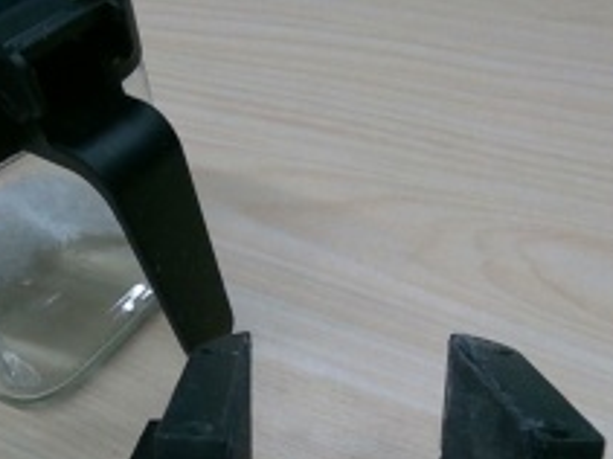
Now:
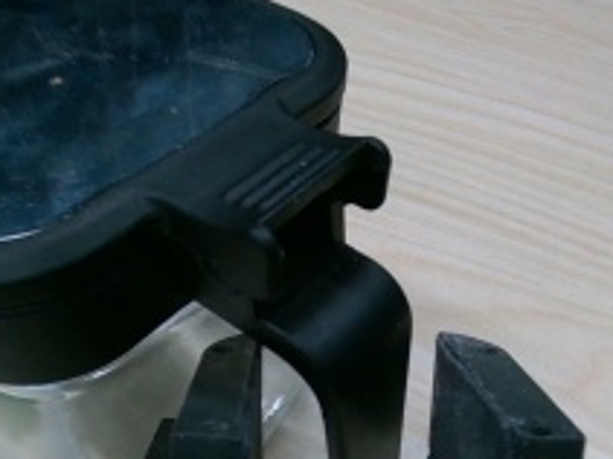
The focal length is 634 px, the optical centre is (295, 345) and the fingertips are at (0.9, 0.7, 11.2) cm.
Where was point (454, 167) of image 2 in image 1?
[326, 93]
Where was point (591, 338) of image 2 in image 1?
[436, 212]
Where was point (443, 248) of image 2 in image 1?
[312, 158]
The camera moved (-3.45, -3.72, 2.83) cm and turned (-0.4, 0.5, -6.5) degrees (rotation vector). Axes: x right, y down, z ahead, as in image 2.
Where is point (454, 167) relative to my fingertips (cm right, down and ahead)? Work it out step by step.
Match in image 1: (326, 93)
Lens distortion: small
Corrected for the turn = (326, 93) rotated by (0.4, -0.5, 6.5) degrees = (349, 93)
Shift in x = 349 - 454 = -105 px
Pixels from centre = 349 - 295 = 54 px
Depth = (focal length * move right - pixels from centre * move ahead) / shift = (634 * (-3.45) - 54 * 2.83) / (-105) = (-2187.3 - 152.82) / (-105) = -2340.12 / (-105) = 22.3 cm
Right of the camera = (x - centre x) * depth / focal length = (454 - 295) * 22.3 / 634 = 5.6 cm
Down from the camera = (y - centre y) * depth / focal length = (167 - 345) * 22.3 / 634 = -6.3 cm
From the fingertips = (right, down, depth) - fingertips = (5.6, -6.3, 22.3) - (0.9, 0.7, 11.2) = (4.7, -7.0, 11.1) cm
If I closed now, would that point be between the fingertips? no
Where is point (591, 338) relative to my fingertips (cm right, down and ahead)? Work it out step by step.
Match in image 1: (436, 212)
Lens distortion: small
Corrected for the turn = (436, 212) rotated by (0.4, -0.5, 6.5) degrees = (445, 224)
Shift in x = 445 - 591 = -146 px
Pixels from centre = 445 - 295 = 150 px
Depth = (focal length * move right - pixels from centre * move ahead) / shift = (634 * (-3.45) - 150 * 2.83) / (-146) = (-2187.3 - 424.5) / (-146) = -2611.8 / (-146) = 17.9 cm
Right of the camera = (x - centre x) * depth / focal length = (591 - 295) * 17.9 / 634 = 8.4 cm
Down from the camera = (y - centre y) * depth / focal length = (338 - 345) * 17.9 / 634 = -0.2 cm
From the fingertips = (right, down, depth) - fingertips = (8.4, -0.2, 17.9) - (0.9, 0.7, 11.2) = (7.5, -0.9, 6.7) cm
If I closed now, would that point be between the fingertips? no
